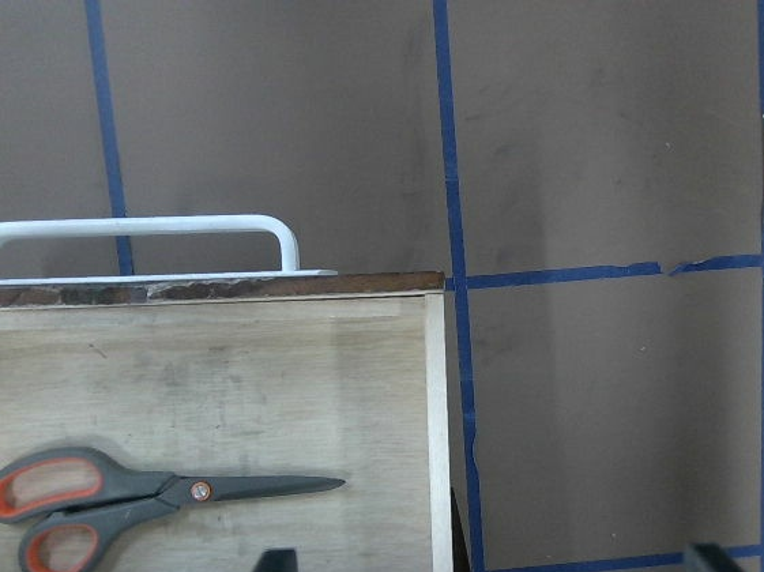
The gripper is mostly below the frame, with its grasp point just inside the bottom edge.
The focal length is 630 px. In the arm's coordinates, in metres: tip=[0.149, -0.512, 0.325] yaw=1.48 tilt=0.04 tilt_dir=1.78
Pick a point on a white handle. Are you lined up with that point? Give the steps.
White handle: pixel (71, 228)
Spot straight below the gripper: (450, 413)
Gap right in the image ≈ -0.193 m
Gap up in the image ≈ 0.100 m
Image right, in the arm's axes = (cos(yaw), sin(yaw)) = (cos(1.48), sin(1.48)) = (0.091, 0.996)
Image up, in the arm's axes = (-sin(yaw), cos(yaw)) = (-0.996, 0.091)
Move = gap right * image right + gap up * image up = -0.193 * (0.091, 0.996) + 0.100 * (-0.996, 0.091) = (-0.117, -0.183) m
New position = tip + move = (0.149, -0.512) + (-0.117, -0.183) = (0.032, -0.695) m
Distance to move = sqrt((-0.117)^2 + (-0.183)^2) = 0.217 m
Lined up (within 0.02 m)? 0.217 >= 0.02, so no
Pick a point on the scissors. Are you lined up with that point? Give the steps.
Scissors: pixel (119, 497)
Spot straight below the gripper: (450, 413)
Gap right in the image ≈ -0.186 m
Gap up in the image ≈ -0.050 m
Image right, in the arm's axes = (cos(yaw), sin(yaw)) = (cos(1.48), sin(1.48)) = (0.091, 0.996)
Image up, in the arm's axes = (-sin(yaw), cos(yaw)) = (-0.996, 0.091)
Move = gap right * image right + gap up * image up = -0.186 * (0.091, 0.996) + (-0.050) * (-0.996, 0.091) = (0.033, -0.190) m
New position = tip + move = (0.149, -0.512) + (0.033, -0.190) = (0.182, -0.702) m
Distance to move = sqrt(0.033^2 + (-0.190)^2) = 0.193 m
Lined up (within 0.02 m)? 0.193 >= 0.02, so no
